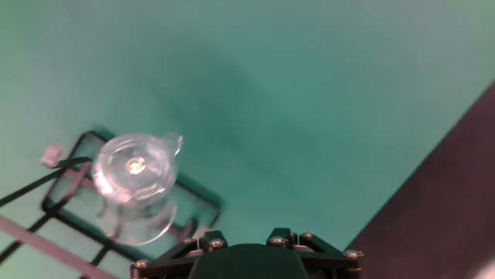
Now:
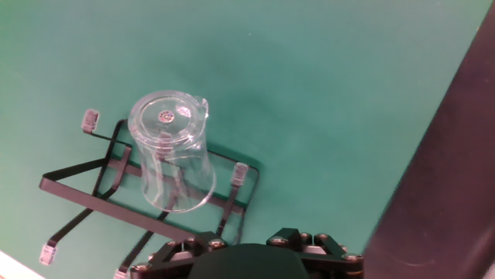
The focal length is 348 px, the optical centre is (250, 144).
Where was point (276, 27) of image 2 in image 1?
[266, 71]
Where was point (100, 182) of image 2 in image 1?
[53, 189]
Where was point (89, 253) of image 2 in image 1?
[30, 256]
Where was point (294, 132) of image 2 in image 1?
[262, 177]
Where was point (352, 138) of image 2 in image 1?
[316, 193]
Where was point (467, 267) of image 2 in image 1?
out of view
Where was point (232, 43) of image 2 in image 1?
[219, 77]
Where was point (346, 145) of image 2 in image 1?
[309, 199]
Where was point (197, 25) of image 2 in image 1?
[186, 51]
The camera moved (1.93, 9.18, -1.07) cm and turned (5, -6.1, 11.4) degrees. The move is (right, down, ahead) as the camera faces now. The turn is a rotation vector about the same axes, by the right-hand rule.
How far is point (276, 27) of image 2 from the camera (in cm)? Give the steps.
Same point in image 1: (266, 71)
Lens distortion: small
Without the rotation = (266, 71) rotated by (-5, 6.1, -11.4) degrees = (291, 96)
Shift in y = 96 - 27 = 69 px
Pixels from centre = 96 - 144 = -48 px
Depth = (focal length * move down - pixels from centre * move ahead) / shift = (348 * 9.18 - (-48) * (-1.07)) / 69 = (3194.64 - 51.36) / 69 = 3143.28 / 69 = 45.6 cm
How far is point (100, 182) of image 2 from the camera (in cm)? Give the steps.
Same point in image 1: (53, 189)
Lens distortion: small
Without the rotation = (53, 189) rotated by (-5, 6.1, -11.4) degrees = (111, 251)
Shift in y = 251 - 182 = 69 px
Pixels from centre = 251 - 144 = 107 px
Depth = (focal length * move down - pixels from centre * move ahead) / shift = (348 * 9.18 - 107 * (-1.07)) / 69 = (3194.64 - (-114.49)) / 69 = 3309.13 / 69 = 48.0 cm
